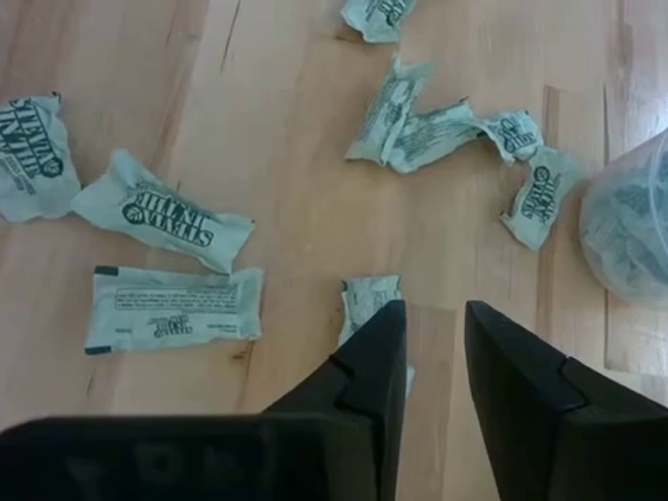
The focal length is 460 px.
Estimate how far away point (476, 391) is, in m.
0.095
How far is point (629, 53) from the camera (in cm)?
28.7
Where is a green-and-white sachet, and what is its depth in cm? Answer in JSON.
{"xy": [20, 131], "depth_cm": 15.9}
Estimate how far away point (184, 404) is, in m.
0.168
